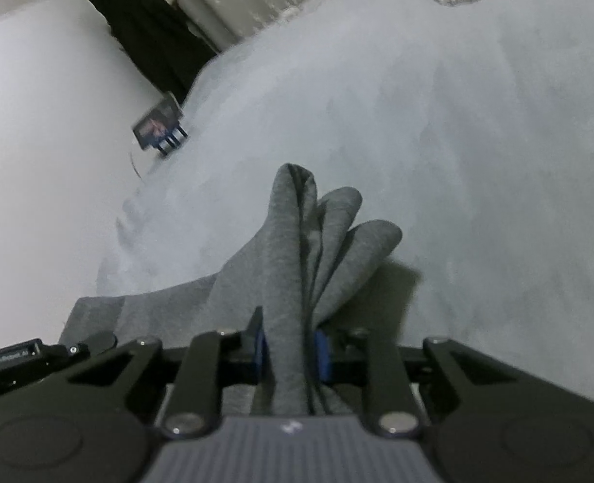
Input: quick q: the point at x=116, y=26 farther from cam than the point at x=232, y=25? True or false?
Output: false
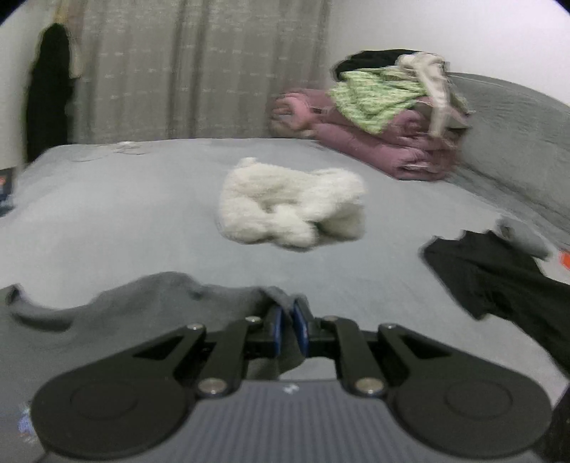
Input: quick q: the point at x=381, y=168 farther from cam than the point at x=313, y=142? True or false?
Output: false
